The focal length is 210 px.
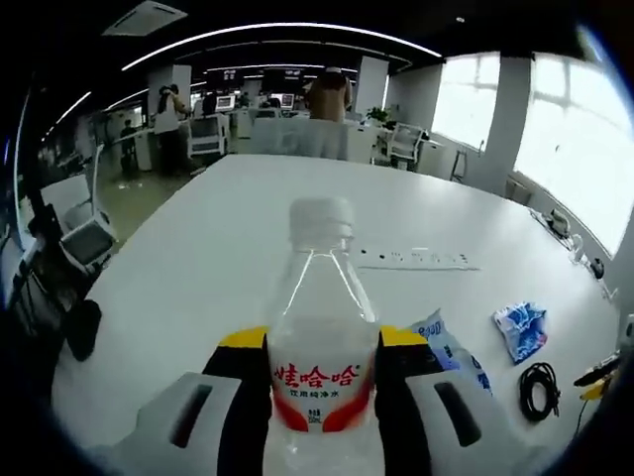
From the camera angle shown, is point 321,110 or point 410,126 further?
point 410,126

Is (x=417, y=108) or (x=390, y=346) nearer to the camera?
(x=390, y=346)

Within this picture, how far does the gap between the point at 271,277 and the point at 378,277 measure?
15.9cm

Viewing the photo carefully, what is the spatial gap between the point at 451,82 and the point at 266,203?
4.330 meters

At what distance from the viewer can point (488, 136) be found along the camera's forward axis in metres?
2.002

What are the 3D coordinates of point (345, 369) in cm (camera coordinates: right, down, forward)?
(0.9, 5.3, 7.1)

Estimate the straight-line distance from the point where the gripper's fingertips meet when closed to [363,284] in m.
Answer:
0.182

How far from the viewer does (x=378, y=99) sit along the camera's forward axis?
4465 mm

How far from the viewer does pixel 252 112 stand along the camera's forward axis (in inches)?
94.50

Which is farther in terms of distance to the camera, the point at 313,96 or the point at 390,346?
the point at 313,96

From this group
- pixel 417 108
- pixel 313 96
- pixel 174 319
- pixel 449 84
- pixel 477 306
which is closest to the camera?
pixel 174 319

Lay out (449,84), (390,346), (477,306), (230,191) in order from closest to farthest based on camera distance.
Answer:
(390,346)
(477,306)
(230,191)
(449,84)

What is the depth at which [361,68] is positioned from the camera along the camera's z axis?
4.028 m

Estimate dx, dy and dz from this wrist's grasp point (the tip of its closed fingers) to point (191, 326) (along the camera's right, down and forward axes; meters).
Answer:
(-0.157, 0.060, 0.075)

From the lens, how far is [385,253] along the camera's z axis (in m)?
0.357

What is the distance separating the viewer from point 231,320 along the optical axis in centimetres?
22.0

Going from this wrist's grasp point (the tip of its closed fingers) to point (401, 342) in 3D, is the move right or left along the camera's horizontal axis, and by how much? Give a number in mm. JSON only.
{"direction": "right", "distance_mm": 39}

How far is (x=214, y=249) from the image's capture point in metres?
0.316

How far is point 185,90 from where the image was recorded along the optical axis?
2.231 meters

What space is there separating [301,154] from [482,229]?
0.773 m

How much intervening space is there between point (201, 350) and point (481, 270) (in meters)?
0.498

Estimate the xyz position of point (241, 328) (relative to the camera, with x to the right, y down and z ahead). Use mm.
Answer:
(-96, 109, 215)

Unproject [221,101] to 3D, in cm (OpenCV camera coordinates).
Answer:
(-158.5, -208.0, 247.8)

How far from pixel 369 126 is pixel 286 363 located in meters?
3.114

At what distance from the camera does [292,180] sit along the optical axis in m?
0.581

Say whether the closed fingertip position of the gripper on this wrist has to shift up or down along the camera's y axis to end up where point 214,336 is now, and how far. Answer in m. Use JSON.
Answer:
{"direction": "down", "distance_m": 0.066}

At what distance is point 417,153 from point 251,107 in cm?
265.1
